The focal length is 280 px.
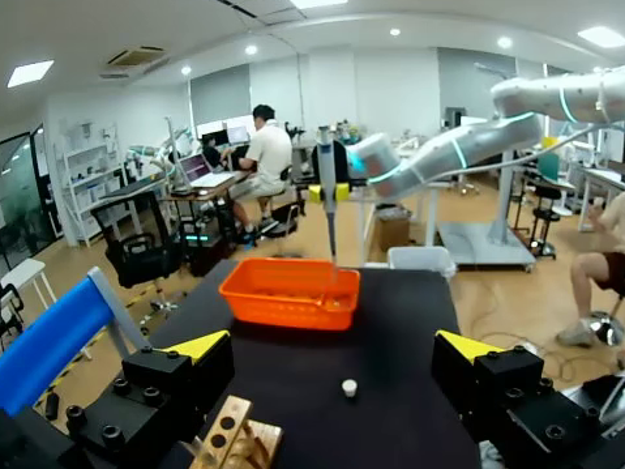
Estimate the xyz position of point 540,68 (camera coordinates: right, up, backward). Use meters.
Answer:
(4.507, 3.371, -3.350)

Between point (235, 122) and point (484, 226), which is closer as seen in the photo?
point (484, 226)

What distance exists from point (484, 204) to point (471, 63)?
2.964 metres

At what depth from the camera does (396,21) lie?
9.262 ft

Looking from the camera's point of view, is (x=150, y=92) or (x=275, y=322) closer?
(x=275, y=322)

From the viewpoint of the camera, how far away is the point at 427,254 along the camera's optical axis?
68.68 inches

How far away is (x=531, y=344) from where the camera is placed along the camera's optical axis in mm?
1140

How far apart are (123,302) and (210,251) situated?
998 millimetres

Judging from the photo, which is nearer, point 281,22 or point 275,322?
point 275,322

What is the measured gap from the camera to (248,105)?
5.303m

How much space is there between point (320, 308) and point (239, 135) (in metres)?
5.685

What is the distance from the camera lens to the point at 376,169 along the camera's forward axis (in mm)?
657

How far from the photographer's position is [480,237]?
2200mm

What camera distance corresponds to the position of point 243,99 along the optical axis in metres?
5.276

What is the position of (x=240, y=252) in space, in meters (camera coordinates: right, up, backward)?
(-0.700, -0.178, -2.640)

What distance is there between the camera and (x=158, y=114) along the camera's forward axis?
4.807 metres

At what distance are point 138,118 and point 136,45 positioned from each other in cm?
216.2
